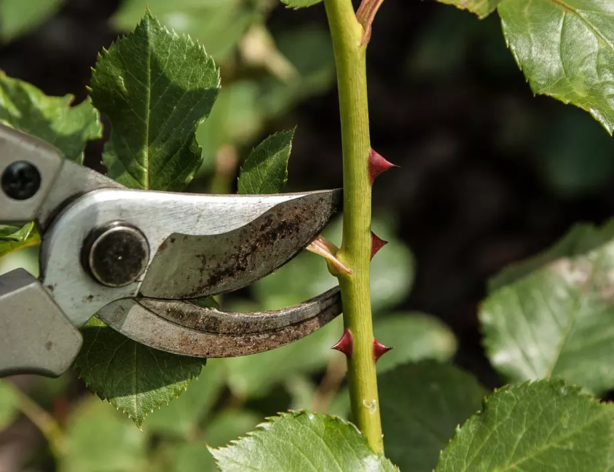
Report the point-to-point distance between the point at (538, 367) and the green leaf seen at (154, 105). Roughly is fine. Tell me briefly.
17cm
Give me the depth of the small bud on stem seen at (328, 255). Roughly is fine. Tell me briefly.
About 28cm.
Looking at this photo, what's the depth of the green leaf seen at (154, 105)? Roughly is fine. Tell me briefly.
I'd estimate 30cm.
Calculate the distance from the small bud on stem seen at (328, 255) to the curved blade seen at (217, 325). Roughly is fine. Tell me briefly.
4cm
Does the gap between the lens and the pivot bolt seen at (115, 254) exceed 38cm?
no
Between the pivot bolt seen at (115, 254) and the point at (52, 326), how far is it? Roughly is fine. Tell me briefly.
Around 2cm, point to point.
